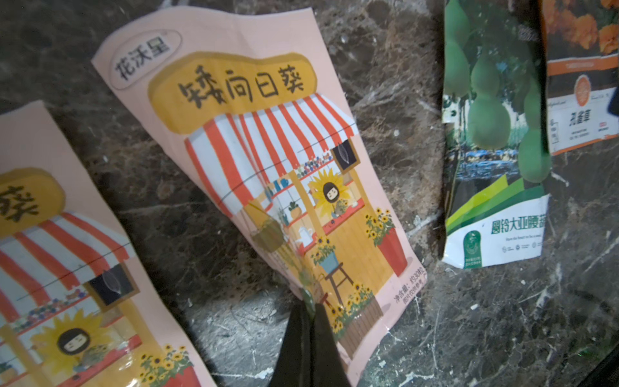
(1) How much farther from the camera is the point at [561, 81] than the point at [219, 61]?
Solution: 7 cm
(2) Determine whether the point at [337, 172] is located at a distance greater than 7 cm from the camera. Reply YES or NO.
Solution: YES
(3) how far away is the point at [380, 143] from the point at [455, 141]
Solution: 5 cm
(4) From the camera's point of view, which is nearer: the point at [524, 37] or the point at [188, 131]?
Solution: the point at [188, 131]
(5) From this vantage point, how far off is the point at [455, 141]?
Solution: 15 cm
(6) What depth does the camera see the point at [380, 143] at?
Solution: 14 cm
(7) Calculate the distance from the point at [524, 37] to the point at [188, 131].
Solution: 25 cm
